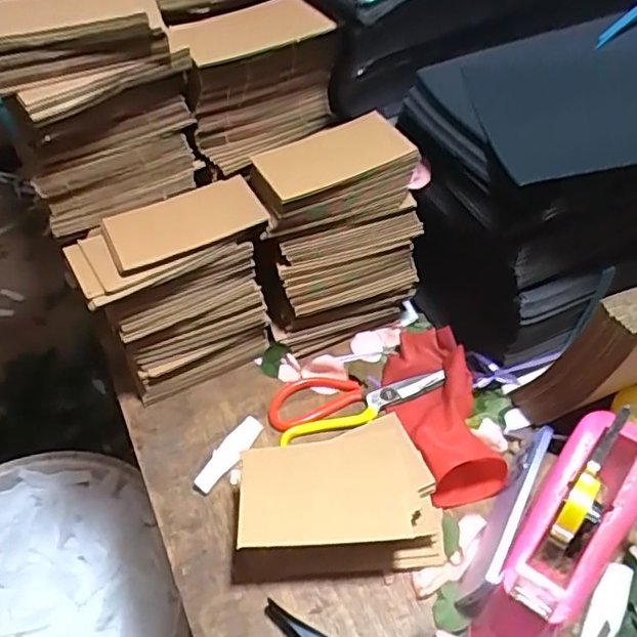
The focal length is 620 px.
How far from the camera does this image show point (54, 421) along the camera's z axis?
1600 millimetres

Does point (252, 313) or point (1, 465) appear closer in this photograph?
point (252, 313)

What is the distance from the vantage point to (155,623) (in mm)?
947

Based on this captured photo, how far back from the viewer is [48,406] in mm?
1633

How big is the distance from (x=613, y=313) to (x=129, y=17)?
0.420m

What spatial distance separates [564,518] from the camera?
1.568ft

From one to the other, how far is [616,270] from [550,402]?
13.9 cm

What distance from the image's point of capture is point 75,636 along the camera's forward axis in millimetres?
923

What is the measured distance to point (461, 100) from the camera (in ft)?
1.821

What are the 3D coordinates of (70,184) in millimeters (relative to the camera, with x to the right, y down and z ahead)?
(-223, -120, 558)

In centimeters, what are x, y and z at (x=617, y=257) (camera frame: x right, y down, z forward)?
(27.7, -5.7, 57.6)

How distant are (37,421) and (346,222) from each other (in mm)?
1318

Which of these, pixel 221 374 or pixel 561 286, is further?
pixel 221 374

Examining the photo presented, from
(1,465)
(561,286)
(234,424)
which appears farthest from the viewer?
(1,465)

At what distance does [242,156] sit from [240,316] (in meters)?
0.162

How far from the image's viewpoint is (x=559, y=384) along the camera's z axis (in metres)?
0.561

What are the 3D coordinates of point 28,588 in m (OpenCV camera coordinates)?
(-0.449, 0.417, 0.961)

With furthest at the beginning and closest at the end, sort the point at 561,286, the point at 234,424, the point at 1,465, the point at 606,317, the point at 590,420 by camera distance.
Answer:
the point at 1,465 > the point at 234,424 > the point at 561,286 > the point at 590,420 > the point at 606,317

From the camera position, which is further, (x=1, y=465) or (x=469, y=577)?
(x=1, y=465)

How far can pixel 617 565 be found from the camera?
0.514 meters

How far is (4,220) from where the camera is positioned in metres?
2.235

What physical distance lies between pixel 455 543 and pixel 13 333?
5.843ft

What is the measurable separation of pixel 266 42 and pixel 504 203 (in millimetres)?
243
